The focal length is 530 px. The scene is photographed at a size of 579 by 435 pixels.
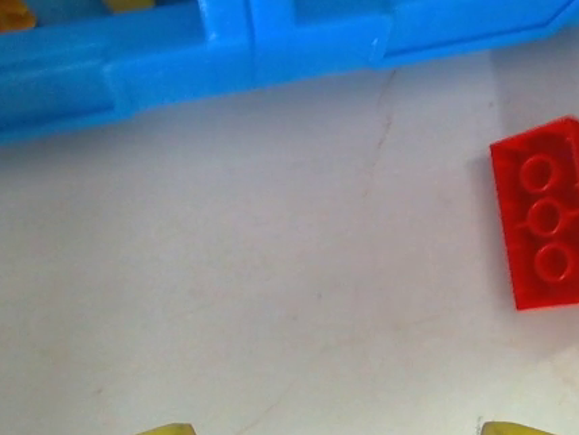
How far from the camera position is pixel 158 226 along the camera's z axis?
19.5cm

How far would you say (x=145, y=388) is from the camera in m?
0.183

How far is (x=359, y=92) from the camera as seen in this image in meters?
0.210

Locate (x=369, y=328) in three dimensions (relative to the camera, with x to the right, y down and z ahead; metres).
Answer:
(0.029, 0.041, 0.191)

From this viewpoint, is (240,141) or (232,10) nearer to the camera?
(232,10)

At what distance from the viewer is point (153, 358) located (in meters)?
0.185

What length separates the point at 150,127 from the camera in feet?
0.664

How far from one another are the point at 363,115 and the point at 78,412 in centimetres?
14.8

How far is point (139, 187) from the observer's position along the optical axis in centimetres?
19.7

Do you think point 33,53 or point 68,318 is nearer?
point 33,53

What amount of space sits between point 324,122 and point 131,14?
0.269 ft

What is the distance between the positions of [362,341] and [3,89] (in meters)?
0.136

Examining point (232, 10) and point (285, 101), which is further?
point (285, 101)

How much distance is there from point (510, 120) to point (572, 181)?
4.5cm

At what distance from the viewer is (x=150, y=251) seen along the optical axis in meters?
0.193

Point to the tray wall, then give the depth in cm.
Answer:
[302,45], 16.1 cm

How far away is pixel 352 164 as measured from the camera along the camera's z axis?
20.4 centimetres

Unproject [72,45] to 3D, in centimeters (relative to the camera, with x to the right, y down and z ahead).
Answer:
(-5.7, -4.5, 14.7)
